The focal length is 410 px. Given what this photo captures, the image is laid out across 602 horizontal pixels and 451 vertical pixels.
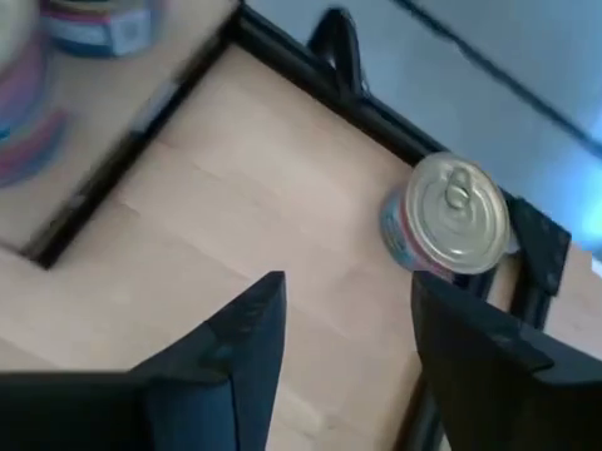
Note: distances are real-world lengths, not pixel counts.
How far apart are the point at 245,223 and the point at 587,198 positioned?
1411 mm

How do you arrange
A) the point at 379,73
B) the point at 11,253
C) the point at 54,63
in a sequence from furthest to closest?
the point at 379,73, the point at 54,63, the point at 11,253

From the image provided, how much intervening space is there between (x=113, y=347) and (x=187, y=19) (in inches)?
9.47

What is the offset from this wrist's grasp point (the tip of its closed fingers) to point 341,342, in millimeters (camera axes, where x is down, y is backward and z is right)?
(62, -170, 15)

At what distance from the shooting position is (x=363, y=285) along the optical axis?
29.5 centimetres

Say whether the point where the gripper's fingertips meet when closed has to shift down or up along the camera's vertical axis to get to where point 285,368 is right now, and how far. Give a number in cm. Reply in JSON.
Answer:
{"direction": "down", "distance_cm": 7.4}

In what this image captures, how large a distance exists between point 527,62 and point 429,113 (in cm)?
49.6

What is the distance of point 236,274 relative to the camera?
0.886 ft

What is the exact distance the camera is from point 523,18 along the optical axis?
1.420 m

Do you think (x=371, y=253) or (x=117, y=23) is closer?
(x=117, y=23)

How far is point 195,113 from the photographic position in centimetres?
29.3

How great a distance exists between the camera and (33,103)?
206 millimetres

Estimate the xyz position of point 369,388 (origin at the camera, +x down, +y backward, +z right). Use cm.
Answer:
(11.1, -27.6, 4.7)

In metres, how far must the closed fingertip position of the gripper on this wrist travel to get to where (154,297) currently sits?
0.178

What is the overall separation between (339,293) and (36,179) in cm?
20.6

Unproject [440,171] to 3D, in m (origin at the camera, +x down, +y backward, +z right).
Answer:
(-0.040, -0.296, 0.103)

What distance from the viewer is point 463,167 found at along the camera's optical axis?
0.301m

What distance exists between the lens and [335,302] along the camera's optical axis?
285mm

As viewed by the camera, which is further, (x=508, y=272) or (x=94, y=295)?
(x=508, y=272)

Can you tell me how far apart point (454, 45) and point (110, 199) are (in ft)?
4.331

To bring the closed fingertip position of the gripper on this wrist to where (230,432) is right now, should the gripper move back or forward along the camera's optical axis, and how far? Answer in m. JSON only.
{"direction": "back", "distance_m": 0.048}

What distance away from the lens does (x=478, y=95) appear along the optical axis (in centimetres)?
126.1

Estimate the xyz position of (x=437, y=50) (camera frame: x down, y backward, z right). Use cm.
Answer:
(-54.6, -125.7, 42.6)

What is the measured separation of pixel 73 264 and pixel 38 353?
52 mm

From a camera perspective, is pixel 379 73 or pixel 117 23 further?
pixel 379 73

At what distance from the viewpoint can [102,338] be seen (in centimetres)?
23.7

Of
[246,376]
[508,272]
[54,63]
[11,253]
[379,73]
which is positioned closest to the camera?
[246,376]
